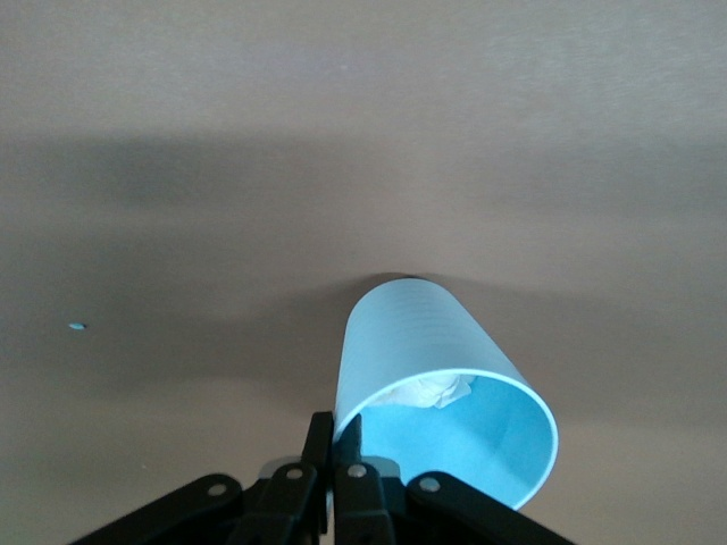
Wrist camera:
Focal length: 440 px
Out of the spot at pixel [451, 161] and the spot at pixel [211, 407], the one further from the camera is the spot at pixel [211, 407].
The camera sees the spot at pixel [465, 383] at a depth of 19.2cm.
A straight line from the spot at pixel [451, 161] to the spot at pixel [375, 125] would be 3.7cm long.
Measured in 3D, the distance from the spot at pixel [211, 407] to the spot at pixel [566, 217] is 21.3cm.
The camera sees the spot at pixel [566, 217] at a depth of 20.1cm.
